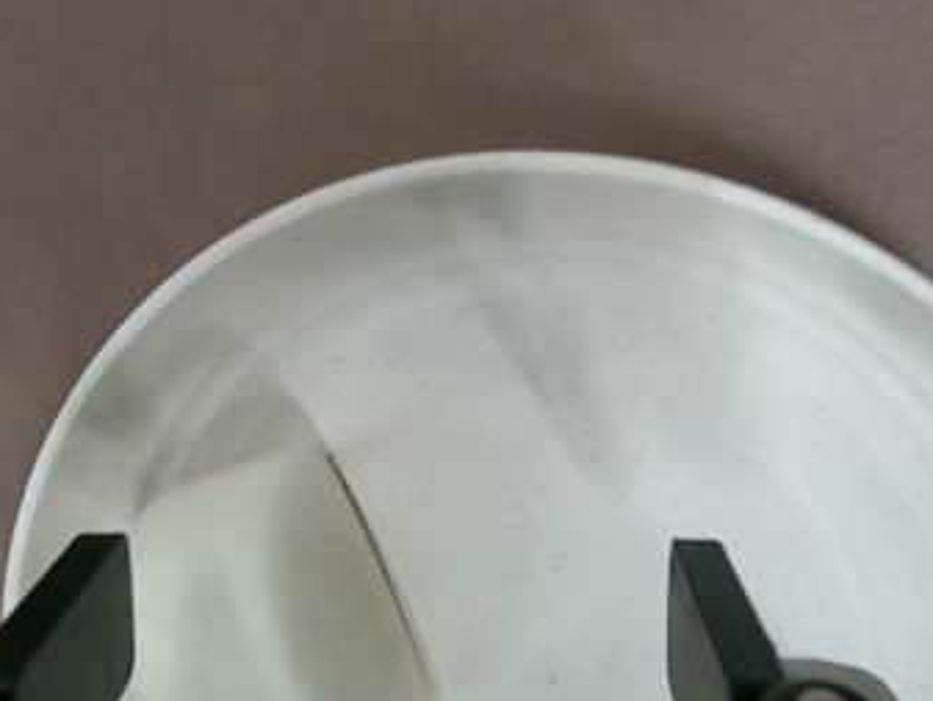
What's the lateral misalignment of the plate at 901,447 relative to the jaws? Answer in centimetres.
right: 8.3 centimetres
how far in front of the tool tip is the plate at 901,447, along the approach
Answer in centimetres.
approximately 1.6 centimetres
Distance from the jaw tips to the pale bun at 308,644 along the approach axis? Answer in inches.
approximately 1.2 inches
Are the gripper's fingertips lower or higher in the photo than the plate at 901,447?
lower
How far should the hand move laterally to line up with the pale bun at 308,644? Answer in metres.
left: 0.018 metres
